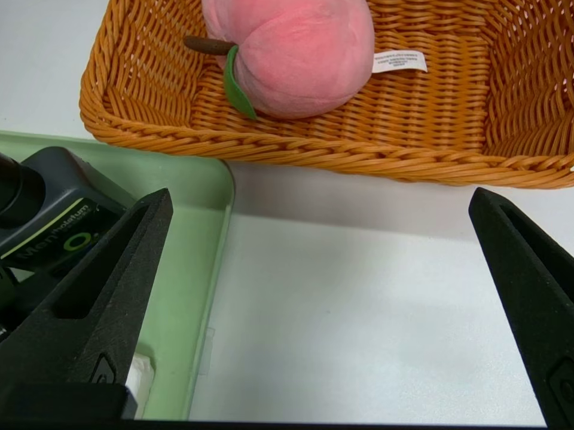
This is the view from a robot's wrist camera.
If I'm looking through this camera, how far away is the orange basket at column 437, row 156?
A: 9.9 cm
B: 19.7 cm
C: 7.0 cm
D: 14.0 cm
B: 19.7 cm

Which of these is closer to the viewer: the spot at pixel column 570, row 36 or the spot at pixel column 358, row 176?
A: the spot at pixel column 358, row 176
B: the spot at pixel column 570, row 36
B: the spot at pixel column 570, row 36

Estimate the camera's range to the spot at pixel column 440, row 302.
A: 40.2 cm
B: 26.1 cm
B: 26.1 cm

Tell me the distance from the camera to the spot at pixel column 211, row 234.
A: 59.6 cm
B: 20.1 cm
C: 28.9 cm
D: 41.5 cm
C: 28.9 cm

